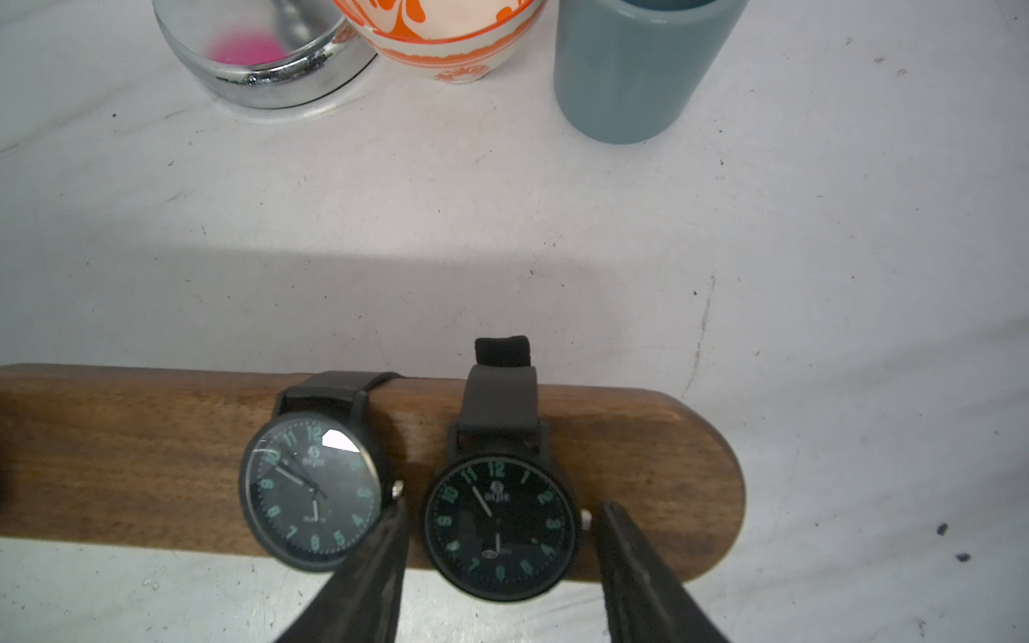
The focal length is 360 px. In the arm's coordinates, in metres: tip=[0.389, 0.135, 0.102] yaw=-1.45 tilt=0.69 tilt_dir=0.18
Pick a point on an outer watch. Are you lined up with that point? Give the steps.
Outer watch: pixel (501, 526)
Spot straight below the gripper: (501, 526)
Error right in the picture ≈ 0.000 m
Error up in the picture ≈ 0.001 m
Picture right, in the arm's axes = (cos(yaw), sin(yaw)) = (cos(-1.45), sin(-1.45)) = (0.121, -0.993)
Picture up, in the arm's axes = (-sin(yaw), cos(yaw)) = (0.993, 0.121)
Move = error right * picture right + error up * picture up = 0.000 * (0.121, -0.993) + 0.001 * (0.993, 0.121) = (0.001, 0.000) m
Target = tip + move = (0.389, 0.135) + (0.001, 0.000) = (0.390, 0.135) m
Distance to move = sqrt(0.001^2 + 0.000^2) = 0.001 m
Lined up (within 0.02 m)? 0.001 < 0.02, so yes
